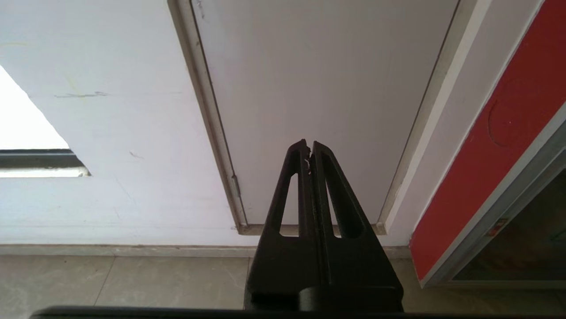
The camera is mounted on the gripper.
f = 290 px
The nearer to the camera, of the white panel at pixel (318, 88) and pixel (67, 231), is the white panel at pixel (318, 88).
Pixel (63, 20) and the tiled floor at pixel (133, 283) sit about 99.3 centimeters from each other.
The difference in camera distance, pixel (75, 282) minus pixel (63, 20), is 62.9 centimeters.
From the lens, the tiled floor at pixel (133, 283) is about 117.7 centimeters away.
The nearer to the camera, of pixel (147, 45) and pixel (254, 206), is pixel (147, 45).
